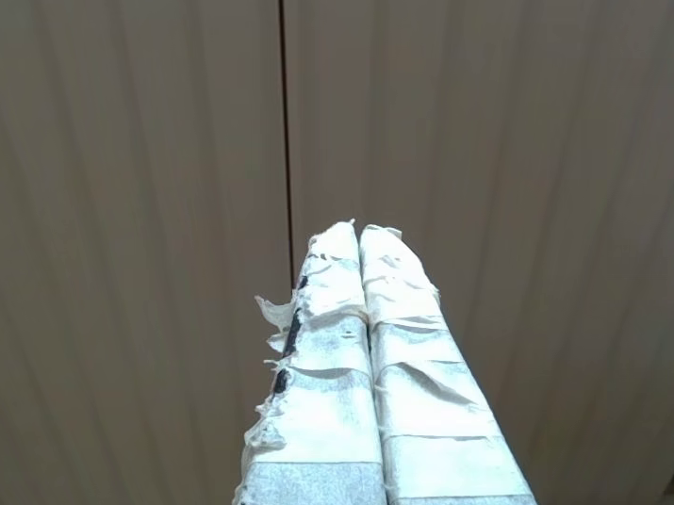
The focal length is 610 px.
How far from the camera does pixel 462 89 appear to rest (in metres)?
0.407

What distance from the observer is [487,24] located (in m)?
0.385

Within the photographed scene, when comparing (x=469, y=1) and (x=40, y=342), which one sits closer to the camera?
(x=469, y=1)

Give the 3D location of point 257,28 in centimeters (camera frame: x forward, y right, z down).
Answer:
(37.1, -4.7, -13.1)

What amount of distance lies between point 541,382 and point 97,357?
0.393 metres

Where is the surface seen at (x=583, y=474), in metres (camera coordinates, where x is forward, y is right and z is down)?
(0.665, 0.262, 0.238)

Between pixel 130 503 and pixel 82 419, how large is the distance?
13.3 cm

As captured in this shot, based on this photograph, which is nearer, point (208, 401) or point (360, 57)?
point (360, 57)

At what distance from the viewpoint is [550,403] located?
590 millimetres

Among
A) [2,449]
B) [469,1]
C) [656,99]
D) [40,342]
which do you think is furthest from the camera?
[2,449]

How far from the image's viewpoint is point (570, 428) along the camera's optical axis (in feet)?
2.021

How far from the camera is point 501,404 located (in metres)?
0.586

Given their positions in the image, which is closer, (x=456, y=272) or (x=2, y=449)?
(x=456, y=272)

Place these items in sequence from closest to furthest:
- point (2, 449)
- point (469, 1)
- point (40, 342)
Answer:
point (469, 1) < point (40, 342) < point (2, 449)

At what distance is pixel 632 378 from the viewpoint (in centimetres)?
58.0

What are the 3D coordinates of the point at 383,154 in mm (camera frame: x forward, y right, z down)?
(426, 30, -66)

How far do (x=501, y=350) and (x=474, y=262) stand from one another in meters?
0.104

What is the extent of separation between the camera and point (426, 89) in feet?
1.325

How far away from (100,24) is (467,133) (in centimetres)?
23.8

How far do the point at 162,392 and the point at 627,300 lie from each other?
1.316ft

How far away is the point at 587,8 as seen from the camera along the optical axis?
15.20 inches

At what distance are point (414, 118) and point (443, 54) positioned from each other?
43 millimetres

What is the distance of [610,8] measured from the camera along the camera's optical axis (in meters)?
0.388
